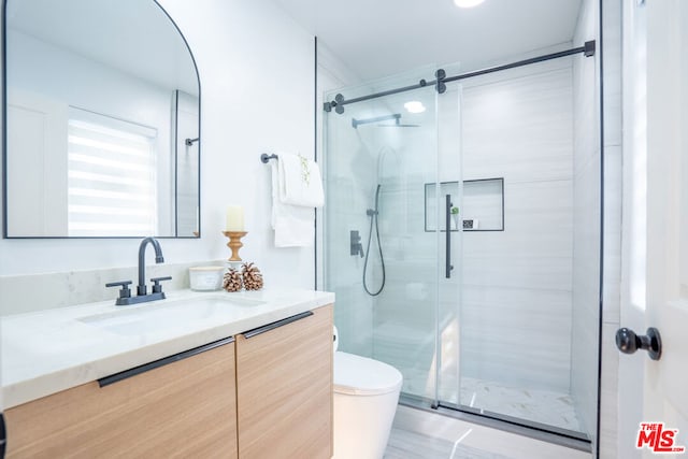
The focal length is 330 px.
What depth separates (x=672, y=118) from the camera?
663mm

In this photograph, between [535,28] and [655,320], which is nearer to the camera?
[655,320]

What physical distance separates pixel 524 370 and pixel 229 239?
226cm

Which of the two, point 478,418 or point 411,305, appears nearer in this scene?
point 478,418

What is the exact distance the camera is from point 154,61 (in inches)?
50.7

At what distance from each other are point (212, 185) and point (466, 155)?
77.0 inches

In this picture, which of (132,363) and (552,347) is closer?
(132,363)

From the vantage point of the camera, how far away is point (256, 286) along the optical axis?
4.46 ft

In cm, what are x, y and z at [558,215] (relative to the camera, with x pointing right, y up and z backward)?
(148, 10, -231)

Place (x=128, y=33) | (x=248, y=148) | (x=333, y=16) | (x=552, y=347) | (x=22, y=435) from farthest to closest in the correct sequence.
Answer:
(x=552, y=347), (x=333, y=16), (x=248, y=148), (x=128, y=33), (x=22, y=435)

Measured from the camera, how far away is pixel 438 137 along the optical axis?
79.0 inches

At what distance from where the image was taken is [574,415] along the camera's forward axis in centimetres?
203

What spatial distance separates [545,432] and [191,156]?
2133mm

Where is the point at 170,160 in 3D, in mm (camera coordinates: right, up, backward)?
(-686, 272, -1320)

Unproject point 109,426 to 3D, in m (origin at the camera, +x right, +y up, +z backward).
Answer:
(-0.41, -0.34, -0.58)

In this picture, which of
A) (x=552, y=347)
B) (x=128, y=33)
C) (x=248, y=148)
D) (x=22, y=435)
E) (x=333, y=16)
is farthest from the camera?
(x=552, y=347)

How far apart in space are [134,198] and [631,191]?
180cm

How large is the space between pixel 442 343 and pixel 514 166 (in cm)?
139

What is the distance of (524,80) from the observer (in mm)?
2428

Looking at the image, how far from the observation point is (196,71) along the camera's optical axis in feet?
4.64

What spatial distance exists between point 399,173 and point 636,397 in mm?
1539

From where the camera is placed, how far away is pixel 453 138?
202 cm

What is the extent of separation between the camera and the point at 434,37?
220cm
